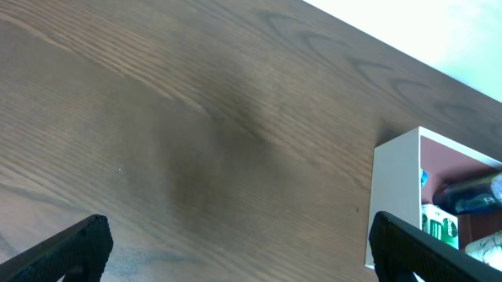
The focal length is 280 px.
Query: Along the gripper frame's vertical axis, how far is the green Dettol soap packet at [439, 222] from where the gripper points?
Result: Move the gripper 8.8 in down.
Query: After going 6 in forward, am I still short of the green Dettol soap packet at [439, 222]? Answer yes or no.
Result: yes
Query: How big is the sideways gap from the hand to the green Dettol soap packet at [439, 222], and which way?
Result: Probably 11.8 in to the right.
